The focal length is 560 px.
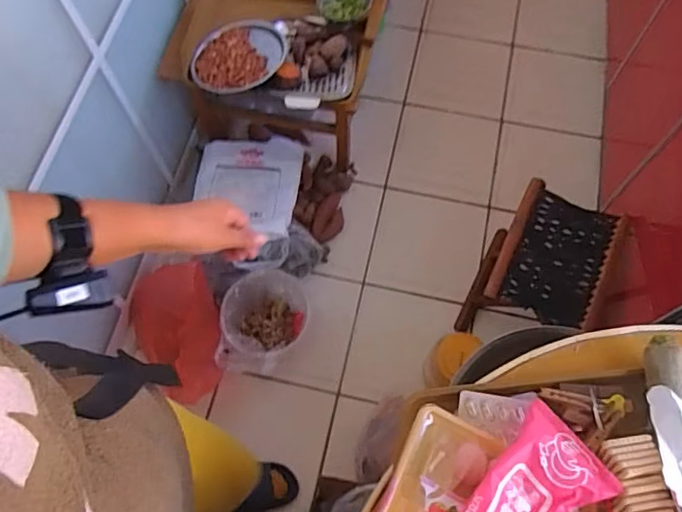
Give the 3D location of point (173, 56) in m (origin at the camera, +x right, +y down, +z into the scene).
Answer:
(-0.412, -0.491, 1.371)

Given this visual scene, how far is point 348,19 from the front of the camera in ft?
4.473

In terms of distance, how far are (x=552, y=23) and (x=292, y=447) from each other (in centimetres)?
160.6

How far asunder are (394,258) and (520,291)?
447 millimetres

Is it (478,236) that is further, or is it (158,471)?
(478,236)

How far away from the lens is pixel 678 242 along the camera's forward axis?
1327 millimetres

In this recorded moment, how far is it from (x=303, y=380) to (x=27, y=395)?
3.826ft

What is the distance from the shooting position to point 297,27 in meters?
1.366

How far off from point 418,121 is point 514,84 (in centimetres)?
34.1

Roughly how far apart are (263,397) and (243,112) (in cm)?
78.9

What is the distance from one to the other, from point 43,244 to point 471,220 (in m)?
1.295

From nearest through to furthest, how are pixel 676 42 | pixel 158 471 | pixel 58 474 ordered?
pixel 58 474 < pixel 158 471 < pixel 676 42

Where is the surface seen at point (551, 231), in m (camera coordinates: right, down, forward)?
(0.469, -0.056, 1.245)

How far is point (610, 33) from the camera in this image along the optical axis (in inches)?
71.79

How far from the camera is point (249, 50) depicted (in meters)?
1.330

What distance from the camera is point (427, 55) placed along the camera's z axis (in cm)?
187.2

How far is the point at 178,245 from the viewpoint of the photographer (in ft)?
1.894

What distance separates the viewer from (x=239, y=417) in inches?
56.19

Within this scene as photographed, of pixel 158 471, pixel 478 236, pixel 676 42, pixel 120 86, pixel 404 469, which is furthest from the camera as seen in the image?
pixel 676 42

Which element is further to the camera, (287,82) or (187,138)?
(187,138)

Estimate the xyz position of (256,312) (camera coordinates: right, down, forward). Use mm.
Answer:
(-214, 144, 1413)

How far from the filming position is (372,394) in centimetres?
140.5

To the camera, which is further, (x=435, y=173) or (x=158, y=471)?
(x=435, y=173)
